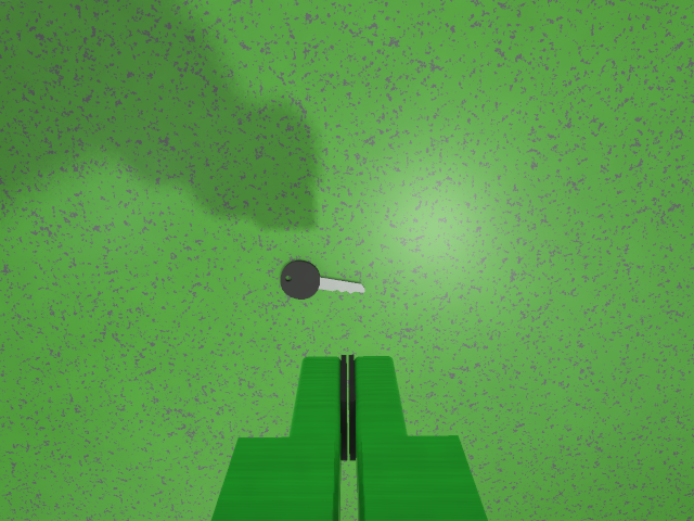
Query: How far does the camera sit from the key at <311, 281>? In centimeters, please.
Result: approximately 31.3 centimeters
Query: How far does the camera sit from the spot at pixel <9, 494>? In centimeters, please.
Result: approximately 36.0 centimeters
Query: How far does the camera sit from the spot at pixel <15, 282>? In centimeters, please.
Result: approximately 31.4 centimeters
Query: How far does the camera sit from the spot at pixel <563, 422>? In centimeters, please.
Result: approximately 35.0 centimeters
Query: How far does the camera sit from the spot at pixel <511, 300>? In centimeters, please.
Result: approximately 32.3 centimeters
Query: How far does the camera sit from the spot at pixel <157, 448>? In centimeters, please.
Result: approximately 35.1 centimeters
